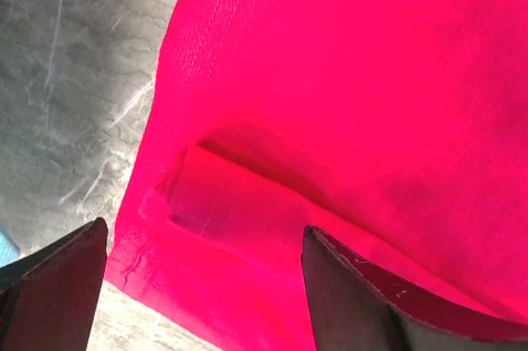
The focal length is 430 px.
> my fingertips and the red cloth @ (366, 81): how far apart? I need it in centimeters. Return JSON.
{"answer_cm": 8}
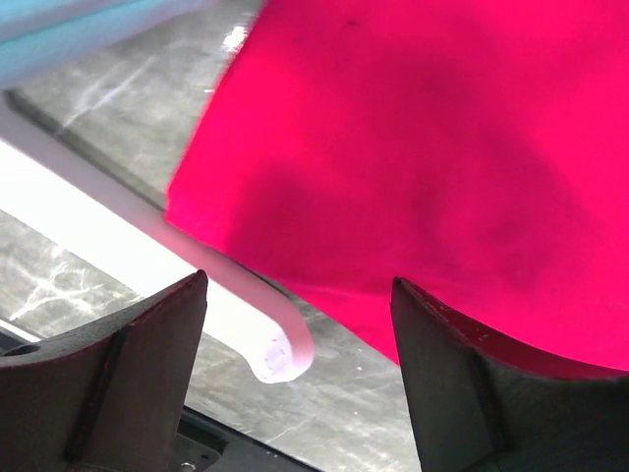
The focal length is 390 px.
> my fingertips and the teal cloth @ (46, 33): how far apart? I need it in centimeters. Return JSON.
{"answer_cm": 12}
